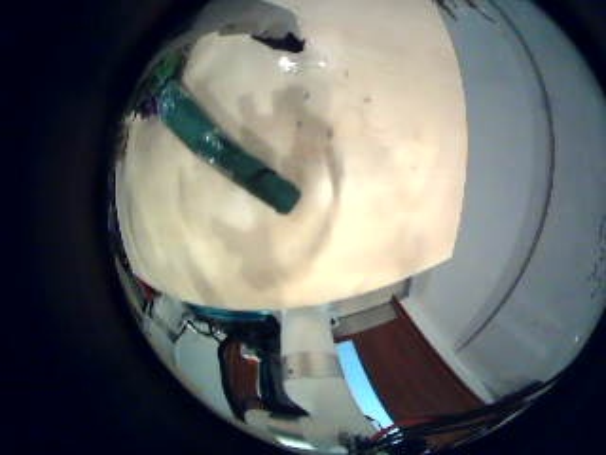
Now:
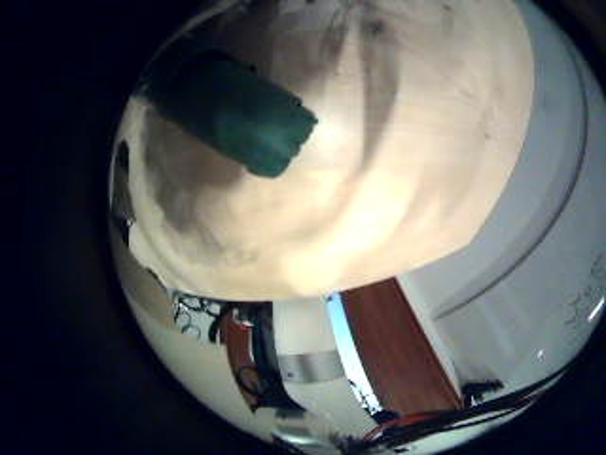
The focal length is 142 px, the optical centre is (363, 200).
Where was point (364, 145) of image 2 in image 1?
[330, 196]
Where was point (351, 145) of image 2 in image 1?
[324, 196]
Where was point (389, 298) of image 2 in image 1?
[405, 339]
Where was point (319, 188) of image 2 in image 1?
[312, 218]
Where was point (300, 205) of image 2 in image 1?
[304, 227]
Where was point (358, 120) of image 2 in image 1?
[326, 186]
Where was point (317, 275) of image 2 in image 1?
[315, 280]
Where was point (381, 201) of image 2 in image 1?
[346, 223]
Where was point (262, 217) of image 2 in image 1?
[285, 233]
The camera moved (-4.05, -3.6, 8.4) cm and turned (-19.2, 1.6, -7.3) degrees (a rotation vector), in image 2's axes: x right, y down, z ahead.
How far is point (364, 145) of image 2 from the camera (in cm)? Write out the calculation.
Match in image 1: (330, 196)
Lens distortion: small
Without the rotation = (330, 196) rotated by (19.2, -1.6, 7.3) degrees = (327, 141)
Parallax in x = 327 − 364 = -37 px
Pixels from centre = 327 − 363 = -36 px
Depth = (focal length × move right − pixels from centre × move ahead) ÷ parallax = (142 × (-4.05) − (-36) × 8.4) ÷ (-37) = (-575.1 − (-302.4)) ÷ (-37) = -272.7 ÷ (-37) = 7.4 cm
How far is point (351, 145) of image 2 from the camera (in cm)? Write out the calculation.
Match in image 1: (324, 196)
Lens distortion: small
Without the rotation = (324, 196) rotated by (19.2, -1.6, 7.3) degrees = (321, 140)
Parallax in x = 321 − 351 = -30 px
Pixels from centre = 321 − 363 = -42 px
Depth = (focal length × move right − pixels from centre × move ahead) ÷ parallax = (142 × (-4.05) − (-42) × 8.4) ÷ (-30) = (-575.1 − (-352.8)) ÷ (-30) = -222.3 ÷ (-30) = 7.4 cm
